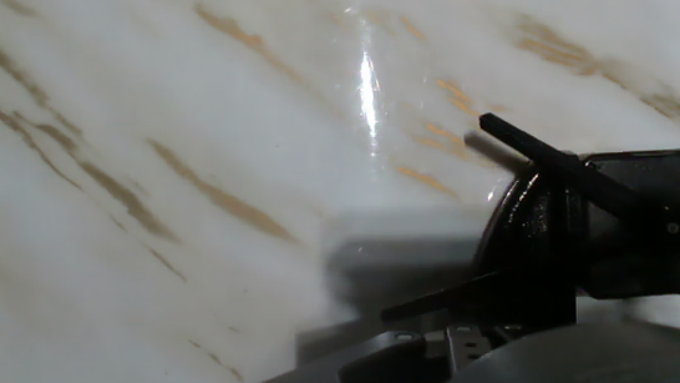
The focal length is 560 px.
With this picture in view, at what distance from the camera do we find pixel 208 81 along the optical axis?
0.24 metres

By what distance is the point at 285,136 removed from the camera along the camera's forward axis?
9.33 inches

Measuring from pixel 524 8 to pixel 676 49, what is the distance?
0.07 meters

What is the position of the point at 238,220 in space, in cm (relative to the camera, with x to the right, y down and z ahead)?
(-4.2, 1.2, 23.9)

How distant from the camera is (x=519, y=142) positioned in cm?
21.3

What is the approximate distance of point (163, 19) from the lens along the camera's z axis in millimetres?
238

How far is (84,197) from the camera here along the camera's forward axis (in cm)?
24.1

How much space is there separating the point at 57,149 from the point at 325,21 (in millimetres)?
123

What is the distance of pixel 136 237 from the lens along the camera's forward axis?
9.47 inches

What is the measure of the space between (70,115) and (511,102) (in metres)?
0.18

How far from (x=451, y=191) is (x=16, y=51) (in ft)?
0.62

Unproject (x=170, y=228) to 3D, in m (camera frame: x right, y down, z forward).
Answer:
(-0.071, 0.016, 0.240)

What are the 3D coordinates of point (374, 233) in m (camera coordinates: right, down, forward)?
(0.014, 0.018, 0.237)

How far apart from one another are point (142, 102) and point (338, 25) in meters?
0.09

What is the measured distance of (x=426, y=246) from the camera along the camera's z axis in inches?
9.31

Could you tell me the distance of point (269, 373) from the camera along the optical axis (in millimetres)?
240

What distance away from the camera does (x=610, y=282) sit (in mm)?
208

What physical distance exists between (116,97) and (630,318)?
234 mm
